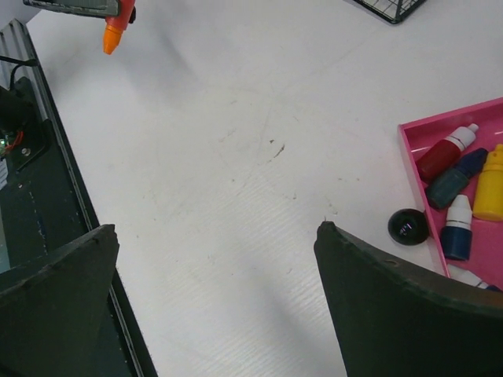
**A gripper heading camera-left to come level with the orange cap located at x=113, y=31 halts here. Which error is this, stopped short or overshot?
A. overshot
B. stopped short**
B. stopped short

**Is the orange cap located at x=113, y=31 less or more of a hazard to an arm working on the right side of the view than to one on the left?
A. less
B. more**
A. less

